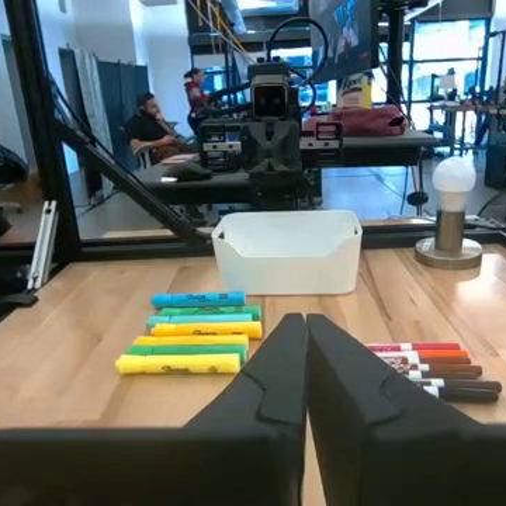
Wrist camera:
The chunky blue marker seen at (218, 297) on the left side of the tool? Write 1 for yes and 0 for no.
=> 1
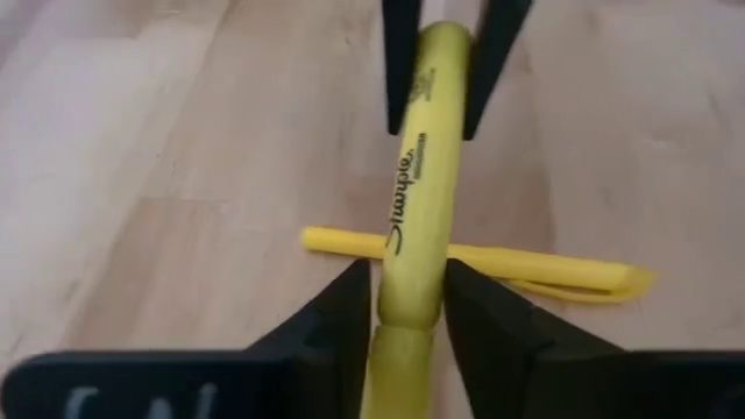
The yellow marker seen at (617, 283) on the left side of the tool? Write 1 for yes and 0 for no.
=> 0
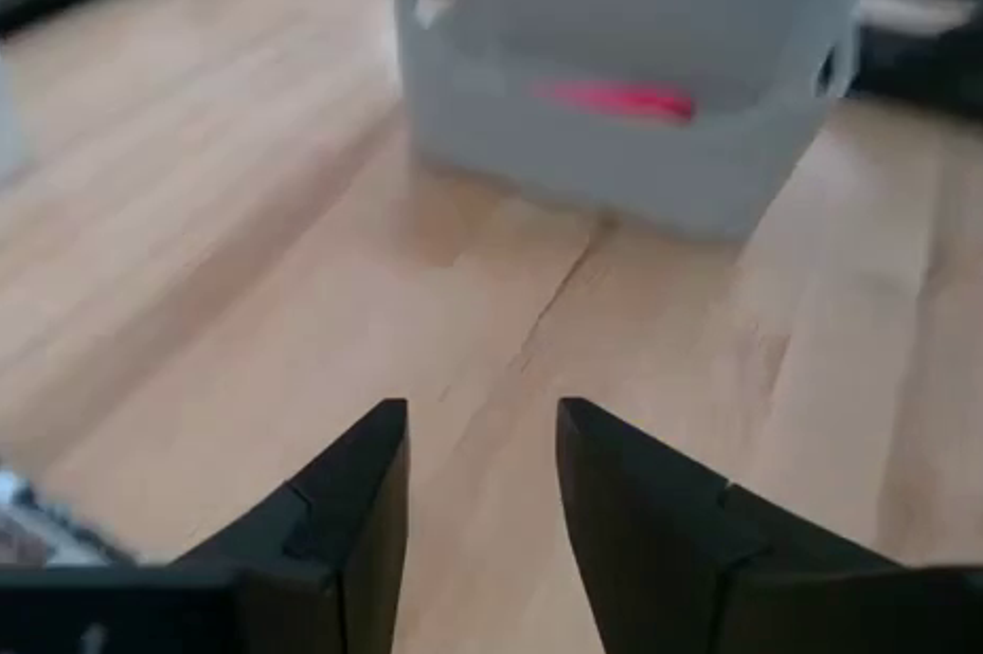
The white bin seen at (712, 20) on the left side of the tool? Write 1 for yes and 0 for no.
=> 0
